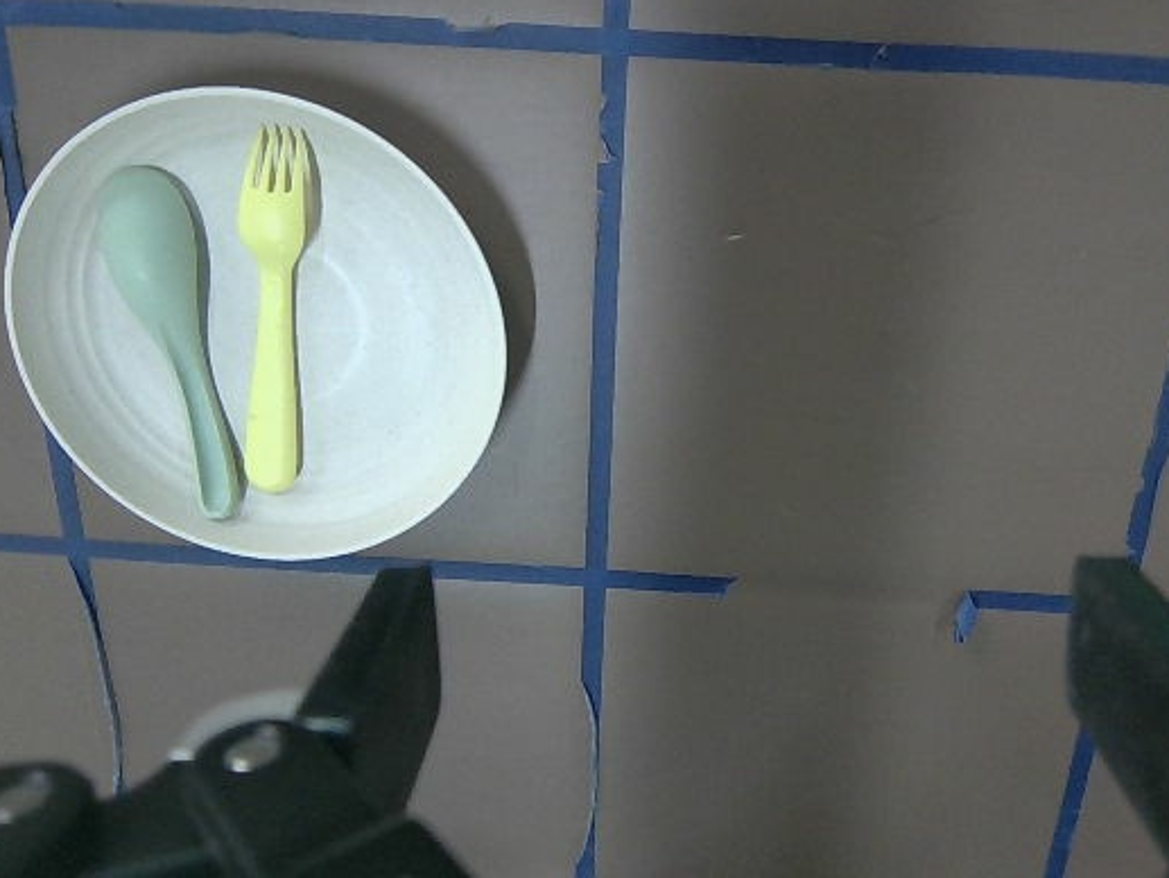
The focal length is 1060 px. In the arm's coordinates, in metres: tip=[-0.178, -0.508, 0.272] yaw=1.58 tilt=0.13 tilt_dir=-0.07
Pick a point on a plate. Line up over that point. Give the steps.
Plate: pixel (394, 360)
Where the gripper would land: (724, 198)
Error right in the picture ≈ -0.140 m
Error up in the picture ≈ -0.069 m
Picture right, in the arm's axes = (cos(yaw), sin(yaw)) = (cos(1.58), sin(1.58)) = (-0.009, 1.000)
Picture up, in the arm's axes = (-sin(yaw), cos(yaw)) = (-1.000, -0.009)
Move = error right * picture right + error up * picture up = -0.140 * (-0.009, 1.000) + (-0.069) * (-1.000, -0.009) = (0.070, -0.139) m
Target = tip + move = (-0.178, -0.508) + (0.070, -0.139) = (-0.108, -0.647) m
Distance to move = sqrt(0.070^2 + (-0.139)^2) = 0.156 m
Lined up already (within 0.02 m)? 0.156 >= 0.02, so no
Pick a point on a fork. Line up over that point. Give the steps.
Fork: pixel (276, 338)
Where the gripper would land: (724, 198)
Error right in the picture ≈ -0.186 m
Error up in the picture ≈ -0.054 m
Picture right, in the arm's axes = (cos(yaw), sin(yaw)) = (cos(1.58), sin(1.58)) = (-0.009, 1.000)
Picture up, in the arm's axes = (-sin(yaw), cos(yaw)) = (-1.000, -0.009)
Move = error right * picture right + error up * picture up = -0.186 * (-0.009, 1.000) + (-0.054) * (-1.000, -0.009) = (0.056, -0.186) m
Target = tip + move = (-0.178, -0.508) + (0.056, -0.186) = (-0.122, -0.694) m
Distance to move = sqrt(0.056^2 + (-0.186)^2) = 0.194 m
Lined up already (within 0.02 m)? 0.194 >= 0.02, so no
